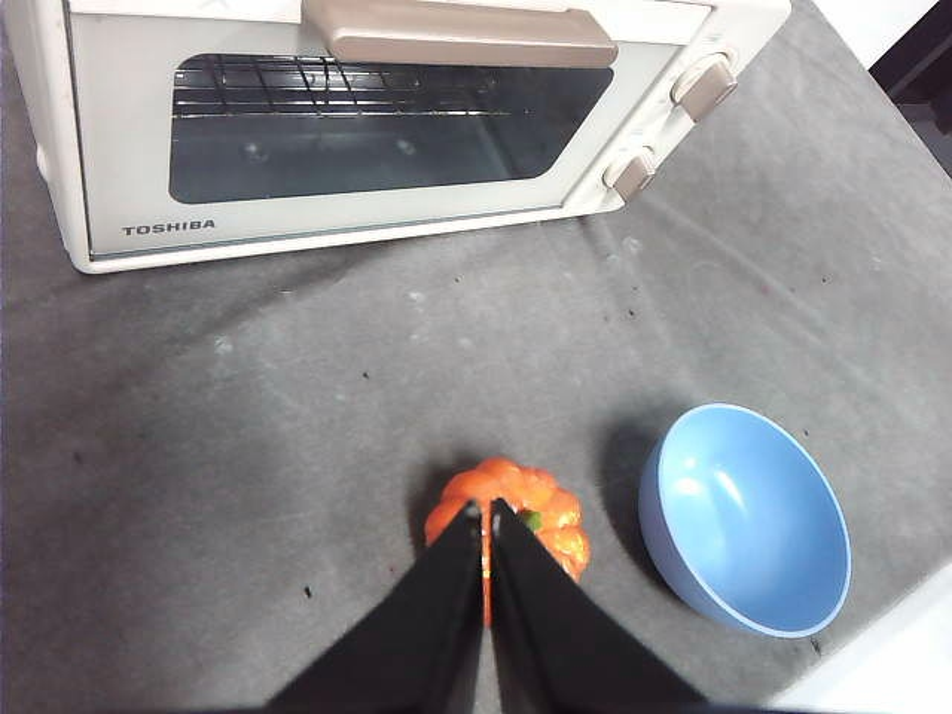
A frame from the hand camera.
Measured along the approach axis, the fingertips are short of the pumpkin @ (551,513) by twenty centimetres.
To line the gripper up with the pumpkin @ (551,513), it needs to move three centimetres right.
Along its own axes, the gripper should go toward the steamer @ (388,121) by seven centimetres left and six centimetres up.
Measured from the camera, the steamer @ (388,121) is forty-seven centimetres away.
